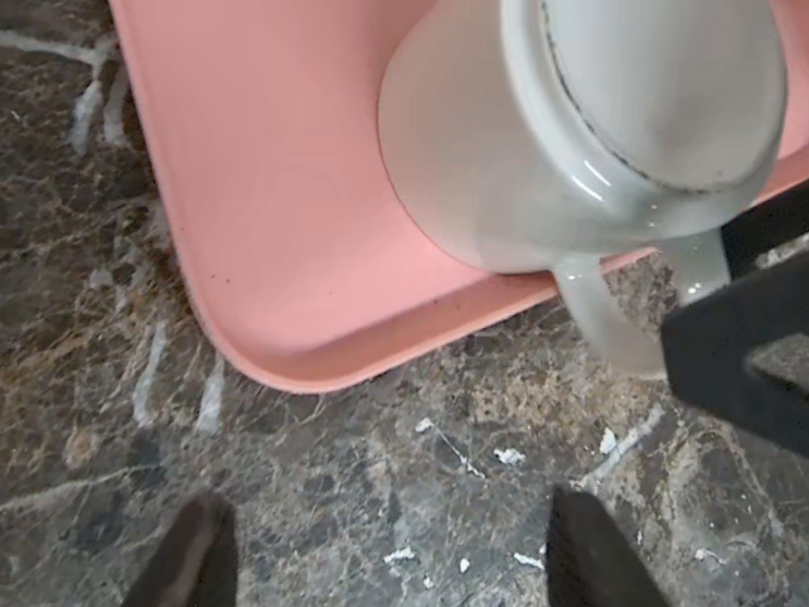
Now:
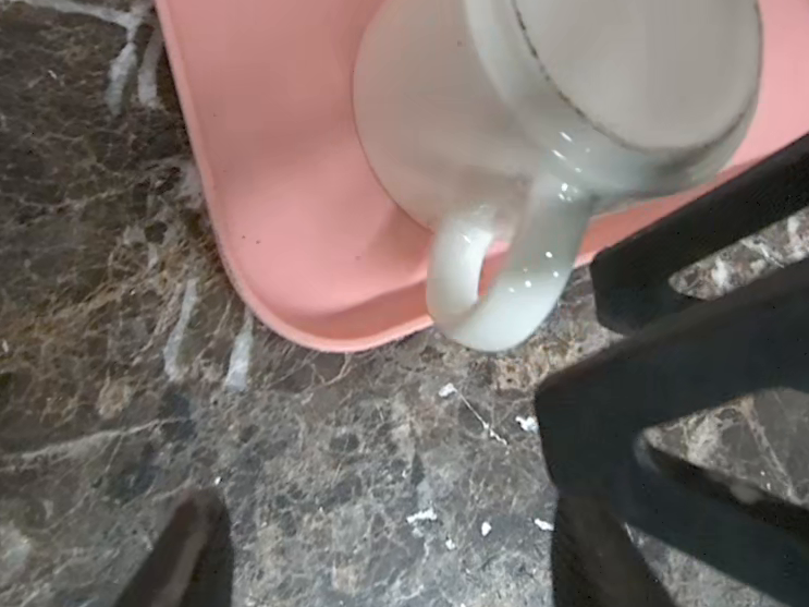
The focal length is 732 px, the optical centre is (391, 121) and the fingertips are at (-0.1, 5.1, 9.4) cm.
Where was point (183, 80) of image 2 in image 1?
[148, 119]
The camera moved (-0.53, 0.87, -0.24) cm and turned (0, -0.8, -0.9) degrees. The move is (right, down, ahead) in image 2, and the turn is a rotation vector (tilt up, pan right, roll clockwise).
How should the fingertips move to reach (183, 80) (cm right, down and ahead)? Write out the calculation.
Match in image 1: (148, 119)
Lens distortion: small
Corrected for the turn = (148, 119) rotated by (0, 0.8, 0.9) degrees = (159, 115)
Disparity in y = 115 - 80 = 35 px
Pixels from centre = 115 - 121 = -6 px
Depth = (focal length * move down - pixels from centre * move ahead) / disparity = (732 * 0.87 - (-6) * (-0.24)) / 35 = (636.84 - 1.44) / 35 = 635.4 / 35 = 18.2 cm
Right of the camera = (x - centre x) * depth / focal length = (183 - 391) * 18.2 / 732 = -5.2 cm
Down from the camera = (y - centre y) * depth / focal length = (80 - 121) * 18.2 / 732 = -1.0 cm
From the fingertips = (right, down, depth) - fingertips = (-5.2, -1.0, 18.2) - (-0.1, 5.1, 9.4) = (-5.1, -6.1, 8.8) cm
If I closed now, would that point be between the fingertips? no
